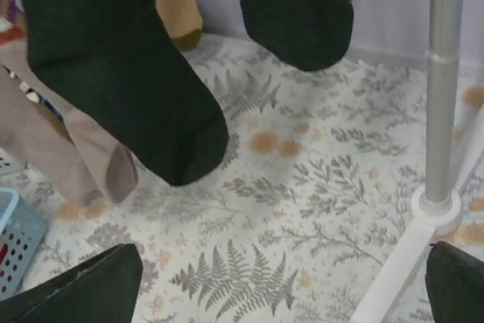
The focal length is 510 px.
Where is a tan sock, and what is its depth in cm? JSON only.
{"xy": [106, 156], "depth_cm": 45.9}
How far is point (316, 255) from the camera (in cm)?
59.4
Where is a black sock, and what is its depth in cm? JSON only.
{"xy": [106, 58], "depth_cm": 34.5}
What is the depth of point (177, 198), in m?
0.681
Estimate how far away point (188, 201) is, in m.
0.675
